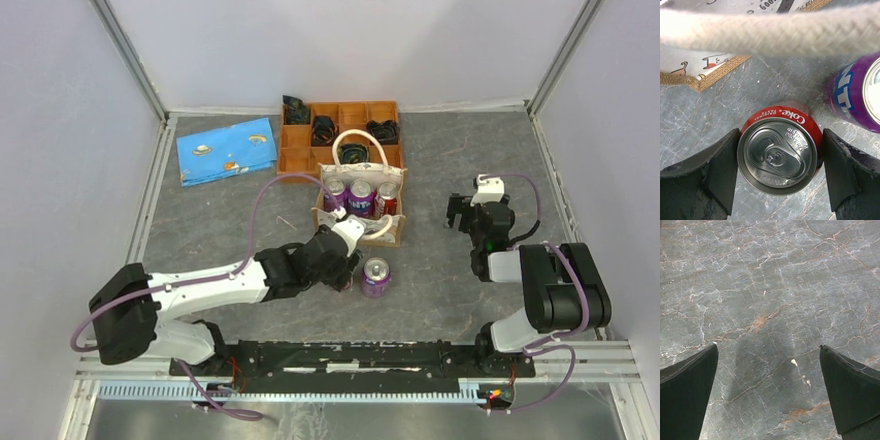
> distance camera the red Coke can near (778, 158)
a. 11.6 cm
b. 6.3 cm
a. 11.6 cm
> How far back from the lens is the point at (755, 169)?
a. 1.7 cm
b. 12.1 cm
c. 6.3 cm
d. 3.3 cm
b. 12.1 cm
> I'd like the distance from the camera to the point at (773, 83).
a. 42.7 cm
b. 23.1 cm
b. 23.1 cm
> From the camera, how far is the point at (817, 87)?
a. 11.3 cm
b. 22.4 cm
b. 22.4 cm
> closest to cam between the point at (784, 67) and the point at (676, 61)?
a. the point at (676, 61)
b. the point at (784, 67)
a. the point at (676, 61)
> Estimate depth: the point at (777, 211).
a. 33.6 cm
b. 47.2 cm
c. 23.9 cm
c. 23.9 cm
